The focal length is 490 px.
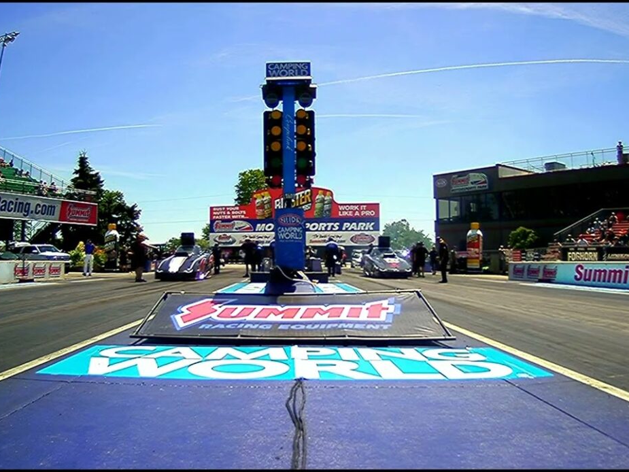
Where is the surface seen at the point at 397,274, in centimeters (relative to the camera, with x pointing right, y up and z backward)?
(408, -190, -2463)

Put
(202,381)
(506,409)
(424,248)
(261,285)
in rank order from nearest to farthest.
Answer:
(506,409)
(202,381)
(261,285)
(424,248)

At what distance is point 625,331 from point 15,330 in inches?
375

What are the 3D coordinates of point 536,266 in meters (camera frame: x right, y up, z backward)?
(10.00, -1.37, -22.79)

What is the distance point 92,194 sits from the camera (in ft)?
128

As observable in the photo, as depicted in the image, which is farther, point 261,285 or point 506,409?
point 261,285

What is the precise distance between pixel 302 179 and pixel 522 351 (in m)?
5.33

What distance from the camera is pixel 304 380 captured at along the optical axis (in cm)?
468

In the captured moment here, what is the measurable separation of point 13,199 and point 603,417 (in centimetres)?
3583

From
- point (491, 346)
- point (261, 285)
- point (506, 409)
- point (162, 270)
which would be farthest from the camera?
point (162, 270)

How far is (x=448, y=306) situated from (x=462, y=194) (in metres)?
35.5

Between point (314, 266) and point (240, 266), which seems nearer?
point (314, 266)

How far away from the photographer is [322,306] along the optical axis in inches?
268

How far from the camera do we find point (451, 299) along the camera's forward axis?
517 inches

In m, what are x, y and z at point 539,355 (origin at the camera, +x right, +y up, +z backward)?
(2.69, -1.43, -6.03)

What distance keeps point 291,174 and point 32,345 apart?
5.63 metres

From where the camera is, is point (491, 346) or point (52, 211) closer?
point (491, 346)

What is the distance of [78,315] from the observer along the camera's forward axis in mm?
9386

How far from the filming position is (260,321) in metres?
6.55

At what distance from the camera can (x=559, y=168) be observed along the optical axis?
129 ft

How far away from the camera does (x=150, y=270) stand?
32827mm

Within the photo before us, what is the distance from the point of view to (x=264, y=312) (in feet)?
22.1

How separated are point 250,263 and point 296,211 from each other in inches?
591
